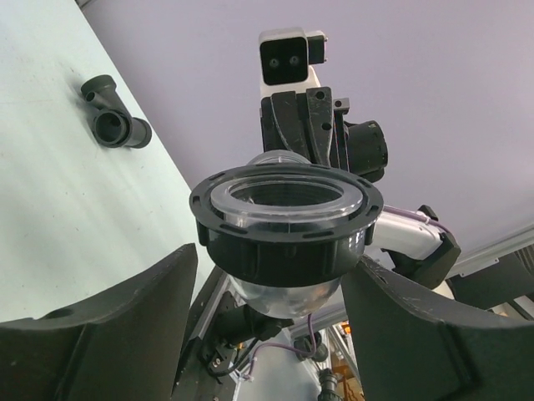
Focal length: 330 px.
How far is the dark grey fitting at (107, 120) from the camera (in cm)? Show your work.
Physical size ≈ 6.9 cm
Edge pixels: (92, 132), (124, 107)
Size in the image = sqrt((124 - 92)^2 + (132 - 107)^2) = 41 px
Distance = focal length * physical size / size in the image = 330 * 6.9 / 41 = 55.5 cm
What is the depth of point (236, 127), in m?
0.82
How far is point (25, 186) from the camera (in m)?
0.39
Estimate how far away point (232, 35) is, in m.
0.77
